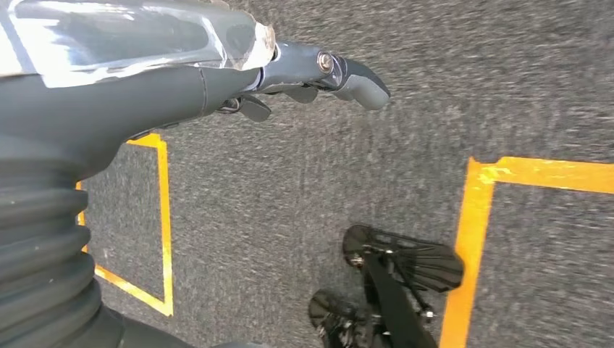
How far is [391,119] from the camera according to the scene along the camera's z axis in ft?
1.589

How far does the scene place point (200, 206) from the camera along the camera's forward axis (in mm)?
646

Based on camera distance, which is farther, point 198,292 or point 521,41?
point 198,292

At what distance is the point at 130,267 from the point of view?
80.6 centimetres

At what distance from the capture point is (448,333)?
1.521ft

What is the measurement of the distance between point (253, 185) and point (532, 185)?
17.37 inches

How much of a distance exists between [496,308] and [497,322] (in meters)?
0.020

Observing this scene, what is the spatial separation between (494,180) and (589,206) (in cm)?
11.0

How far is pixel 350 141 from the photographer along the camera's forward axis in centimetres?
51.1

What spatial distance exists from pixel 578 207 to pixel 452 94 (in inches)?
8.50

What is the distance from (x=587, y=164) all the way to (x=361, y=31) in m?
0.359

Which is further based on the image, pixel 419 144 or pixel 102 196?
pixel 102 196

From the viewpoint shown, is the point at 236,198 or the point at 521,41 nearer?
the point at 521,41

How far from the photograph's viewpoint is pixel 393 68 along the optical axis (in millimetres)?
480

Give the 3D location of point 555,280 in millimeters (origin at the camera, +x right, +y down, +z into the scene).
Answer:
(329, 144, 410)

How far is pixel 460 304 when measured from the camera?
45.6 cm

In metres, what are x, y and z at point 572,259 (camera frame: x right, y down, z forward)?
(0.345, 0.115, 0.402)

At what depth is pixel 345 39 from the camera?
507mm

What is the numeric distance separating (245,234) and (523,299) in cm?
45.3

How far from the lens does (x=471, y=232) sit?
1.465ft

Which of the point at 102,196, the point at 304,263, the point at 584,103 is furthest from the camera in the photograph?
the point at 102,196

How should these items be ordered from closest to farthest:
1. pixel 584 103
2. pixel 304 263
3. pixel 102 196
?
pixel 584 103, pixel 304 263, pixel 102 196

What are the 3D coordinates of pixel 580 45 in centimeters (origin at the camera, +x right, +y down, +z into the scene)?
(34.4, -15.9, 39.1)
